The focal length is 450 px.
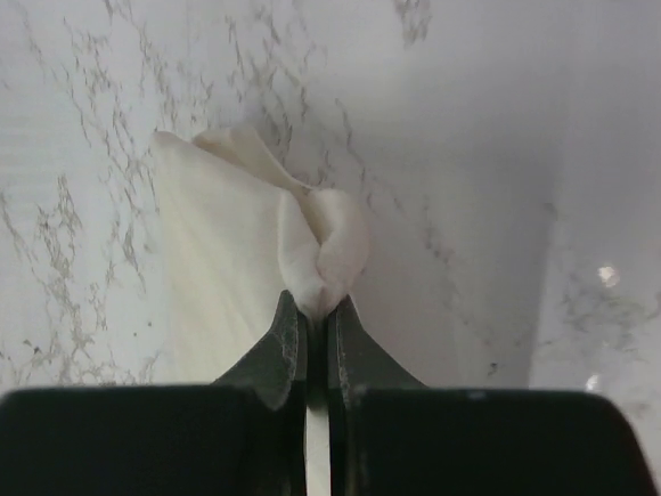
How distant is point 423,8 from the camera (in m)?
0.214

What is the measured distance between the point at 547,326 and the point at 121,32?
1.090 ft

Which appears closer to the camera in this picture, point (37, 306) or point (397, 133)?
point (397, 133)

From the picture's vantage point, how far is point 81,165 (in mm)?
358

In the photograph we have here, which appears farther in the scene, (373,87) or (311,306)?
(373,87)

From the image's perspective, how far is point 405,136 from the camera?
23.1 cm

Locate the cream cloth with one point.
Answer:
(323, 245)

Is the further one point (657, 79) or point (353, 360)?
point (657, 79)

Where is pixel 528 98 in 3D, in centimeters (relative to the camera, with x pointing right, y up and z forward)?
(9.0, 6.8, 20.1)

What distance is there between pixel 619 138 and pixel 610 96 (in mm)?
18

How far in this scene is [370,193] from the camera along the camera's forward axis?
0.245m

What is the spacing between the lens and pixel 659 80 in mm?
178

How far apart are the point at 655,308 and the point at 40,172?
1.483 feet

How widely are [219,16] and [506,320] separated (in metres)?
0.243

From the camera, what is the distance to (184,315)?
31.7 centimetres

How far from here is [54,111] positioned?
0.362 metres

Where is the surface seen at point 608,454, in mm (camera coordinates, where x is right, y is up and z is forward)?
(19, -14, 31)

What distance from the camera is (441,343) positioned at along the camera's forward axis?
0.793ft
